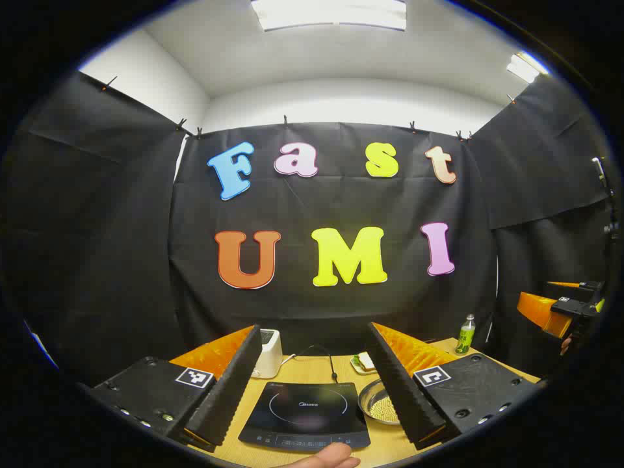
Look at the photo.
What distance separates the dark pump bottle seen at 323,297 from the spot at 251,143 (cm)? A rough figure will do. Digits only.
dark pump bottle not found
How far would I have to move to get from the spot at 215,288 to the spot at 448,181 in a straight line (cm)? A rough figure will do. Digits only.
139
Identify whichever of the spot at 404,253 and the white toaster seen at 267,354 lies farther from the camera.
spot at 404,253
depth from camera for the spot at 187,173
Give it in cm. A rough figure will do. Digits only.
97
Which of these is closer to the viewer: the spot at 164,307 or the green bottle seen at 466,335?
green bottle seen at 466,335
